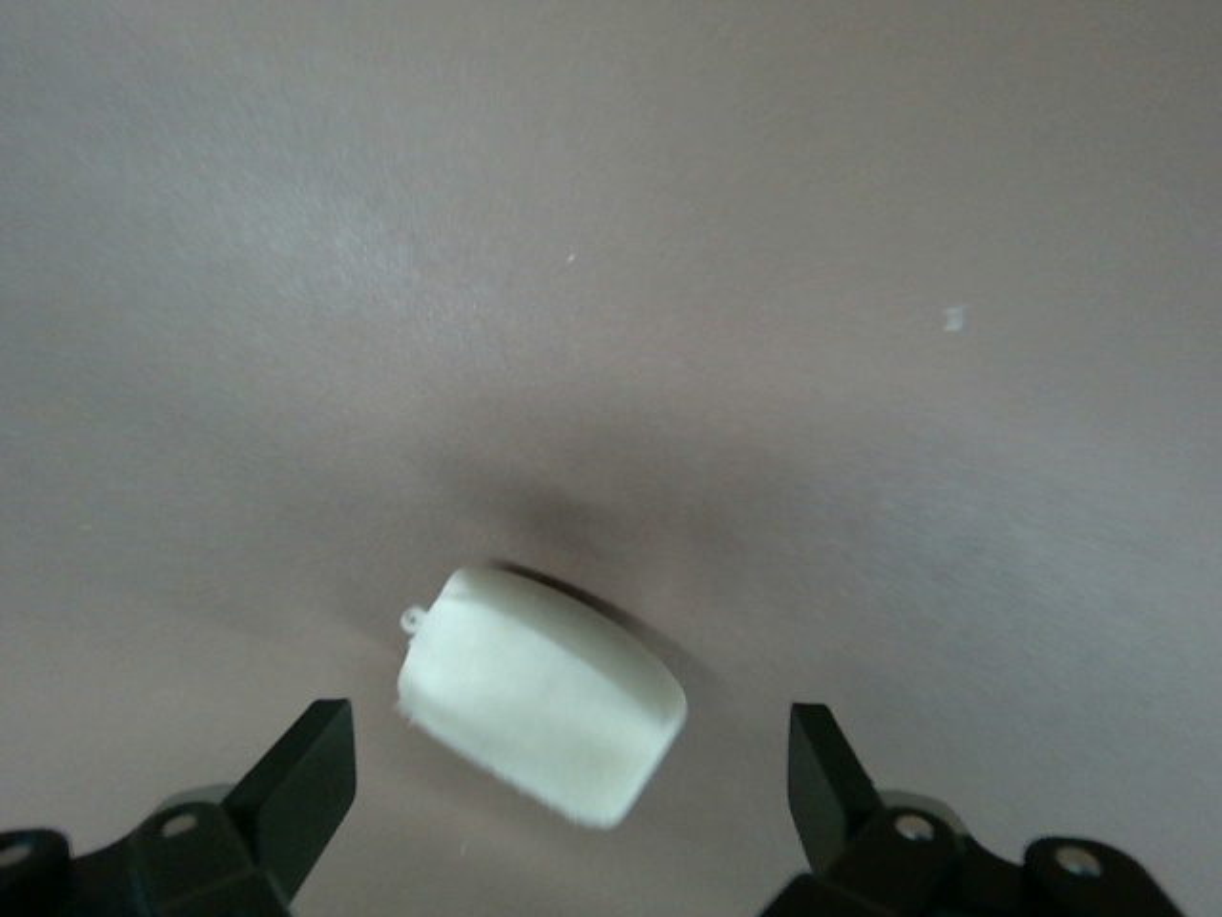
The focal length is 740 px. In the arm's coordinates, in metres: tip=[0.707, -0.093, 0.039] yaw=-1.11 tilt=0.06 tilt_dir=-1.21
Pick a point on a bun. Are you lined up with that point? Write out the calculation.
Bun: pixel (545, 698)
Spot straight below the gripper: (570, 746)
Gap right in the picture ≈ -0.005 m
Gap up in the picture ≈ 0.010 m
Picture right, in the arm's axes = (cos(yaw), sin(yaw)) = (cos(-1.11), sin(-1.11)) = (0.445, -0.896)
Picture up, in the arm's axes = (-sin(yaw), cos(yaw)) = (0.896, 0.445)
Move = gap right · picture right + gap up · picture up = -0.005 · (0.445, -0.896) + 0.010 · (0.896, 0.445) = (0.007, 0.009) m
Target = tip + move = (0.707, -0.093) + (0.007, 0.009) = (0.714, -0.084) m
Length of the move = √(0.007² + 0.009²) = 0.011 m
Lined up (within 0.02 m)? 0.011 < 0.02, so yes
